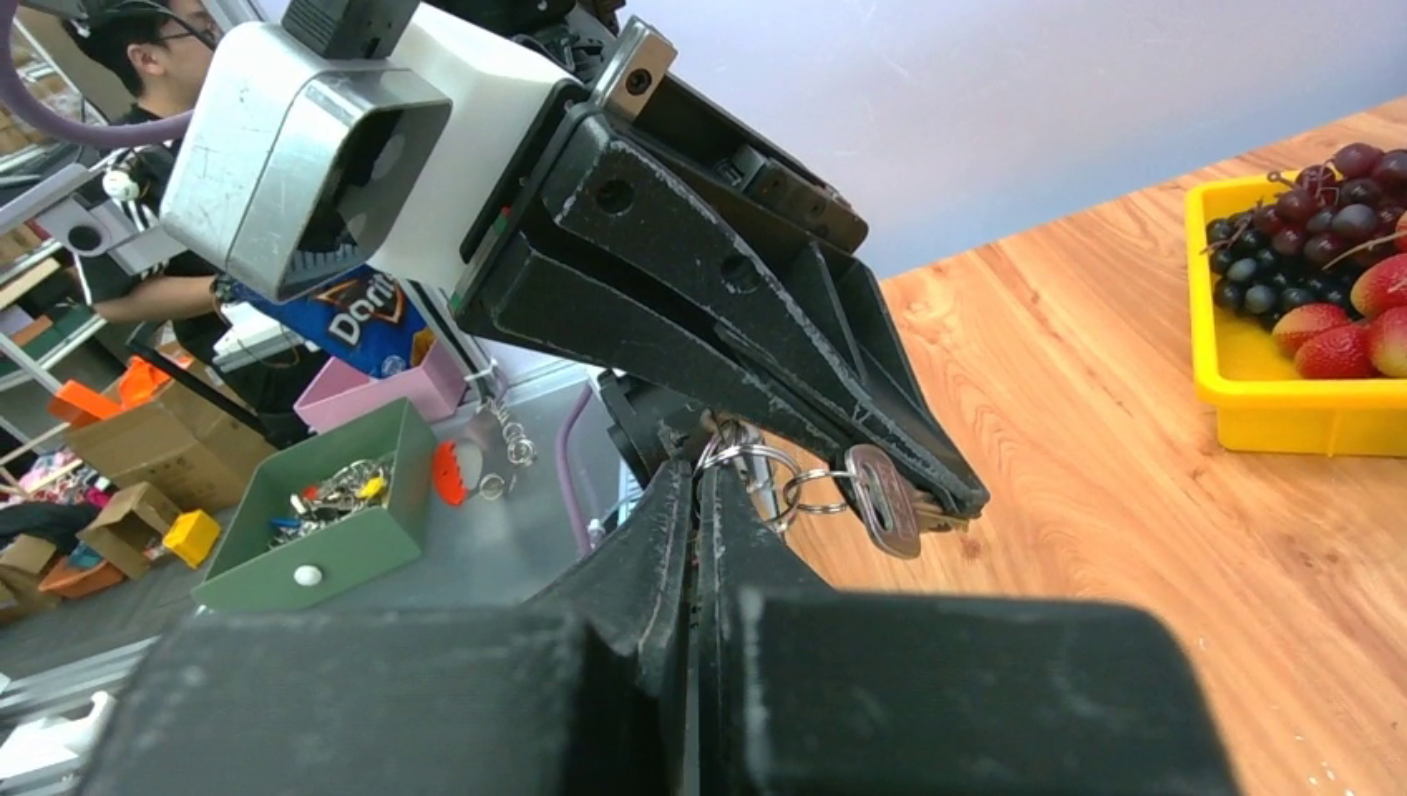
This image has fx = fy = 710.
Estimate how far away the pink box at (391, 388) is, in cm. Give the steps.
Real size ≈ 19.8 cm
Opposite edges: (295, 403), (464, 378)
Size in the image = √((464 - 295)² + (403 - 378)²) = 171 px
Depth = focal length × real size / size in the image = 710 × 19.8 / 171 = 82.2 cm
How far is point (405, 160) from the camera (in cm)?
14.0
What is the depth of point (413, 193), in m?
0.155
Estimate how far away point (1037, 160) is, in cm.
70.4
